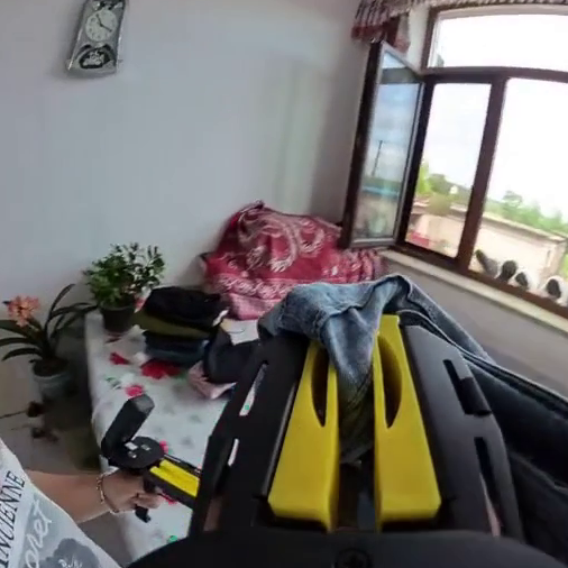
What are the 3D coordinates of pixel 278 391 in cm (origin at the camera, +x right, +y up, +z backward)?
(-0.2, -2.9, -8.3)

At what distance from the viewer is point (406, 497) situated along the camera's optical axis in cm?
5.2

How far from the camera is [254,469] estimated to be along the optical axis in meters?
0.063

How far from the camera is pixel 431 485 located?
52 millimetres

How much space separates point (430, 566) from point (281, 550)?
26mm

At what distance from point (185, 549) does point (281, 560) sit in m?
0.018

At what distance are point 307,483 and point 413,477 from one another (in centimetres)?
2.4

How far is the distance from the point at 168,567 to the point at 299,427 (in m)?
0.044

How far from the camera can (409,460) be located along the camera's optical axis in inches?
2.32

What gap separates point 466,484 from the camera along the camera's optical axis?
5.0 cm

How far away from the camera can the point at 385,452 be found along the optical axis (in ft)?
0.204

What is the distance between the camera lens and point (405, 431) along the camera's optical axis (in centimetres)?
6.6

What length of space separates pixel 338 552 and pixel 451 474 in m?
0.031

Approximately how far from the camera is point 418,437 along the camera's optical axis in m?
0.063

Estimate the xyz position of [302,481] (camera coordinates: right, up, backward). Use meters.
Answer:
(0.003, -0.042, -0.060)

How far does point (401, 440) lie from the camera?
0.210ft

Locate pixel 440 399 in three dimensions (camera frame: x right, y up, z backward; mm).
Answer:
(40, -29, -71)
